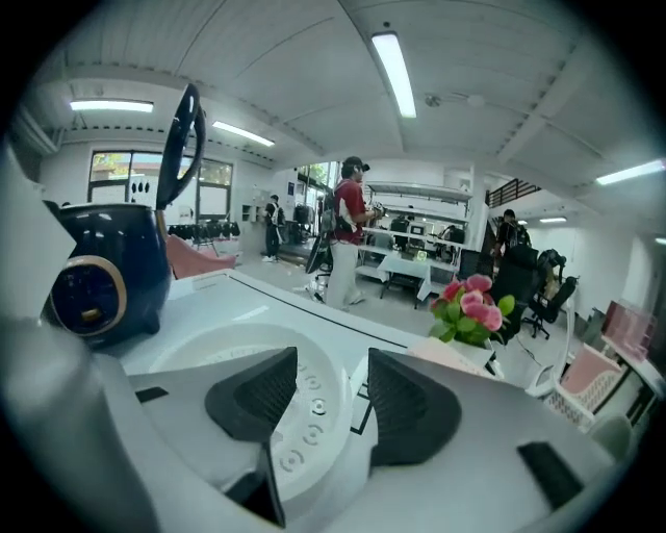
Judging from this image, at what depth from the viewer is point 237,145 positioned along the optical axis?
288.5 cm

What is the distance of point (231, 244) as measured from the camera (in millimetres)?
3350

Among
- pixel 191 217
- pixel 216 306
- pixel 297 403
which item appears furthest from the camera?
pixel 191 217

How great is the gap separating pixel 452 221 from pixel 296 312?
317.8 centimetres

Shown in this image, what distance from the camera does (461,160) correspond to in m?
2.142

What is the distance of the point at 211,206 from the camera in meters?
3.270

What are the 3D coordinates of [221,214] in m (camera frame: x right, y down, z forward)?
(-2.996, -1.516, 3.534)

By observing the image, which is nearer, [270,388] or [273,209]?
[270,388]

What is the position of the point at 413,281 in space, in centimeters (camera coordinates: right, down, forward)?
(129.3, 16.0, 236.4)

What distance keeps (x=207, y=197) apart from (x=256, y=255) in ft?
6.694

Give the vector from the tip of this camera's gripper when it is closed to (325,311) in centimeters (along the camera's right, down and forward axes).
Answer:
(-1.2, 4.1, 25.3)

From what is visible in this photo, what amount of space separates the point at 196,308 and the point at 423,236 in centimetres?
296.1

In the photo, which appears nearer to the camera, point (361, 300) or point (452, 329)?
point (452, 329)

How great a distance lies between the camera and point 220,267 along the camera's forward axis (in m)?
1.421

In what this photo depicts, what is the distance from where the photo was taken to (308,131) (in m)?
2.514

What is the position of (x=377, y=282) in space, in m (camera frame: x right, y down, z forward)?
(0.860, 0.216, 3.009)

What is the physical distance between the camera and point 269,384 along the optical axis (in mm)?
71

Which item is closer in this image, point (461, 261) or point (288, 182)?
point (461, 261)

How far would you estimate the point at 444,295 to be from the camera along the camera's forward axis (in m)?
0.203

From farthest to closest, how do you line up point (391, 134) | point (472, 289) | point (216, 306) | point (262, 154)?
point (262, 154) > point (391, 134) > point (216, 306) > point (472, 289)

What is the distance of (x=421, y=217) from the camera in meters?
2.639

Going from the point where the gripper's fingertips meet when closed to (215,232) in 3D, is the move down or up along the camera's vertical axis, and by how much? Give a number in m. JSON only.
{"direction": "up", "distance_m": 0.781}

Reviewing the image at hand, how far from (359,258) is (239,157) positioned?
4115 mm

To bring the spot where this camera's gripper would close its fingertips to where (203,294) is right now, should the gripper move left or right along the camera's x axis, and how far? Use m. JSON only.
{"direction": "left", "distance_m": 0.346}

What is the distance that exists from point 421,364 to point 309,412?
0.485 feet

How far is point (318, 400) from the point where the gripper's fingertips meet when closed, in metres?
0.116

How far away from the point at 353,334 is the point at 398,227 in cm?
290.3
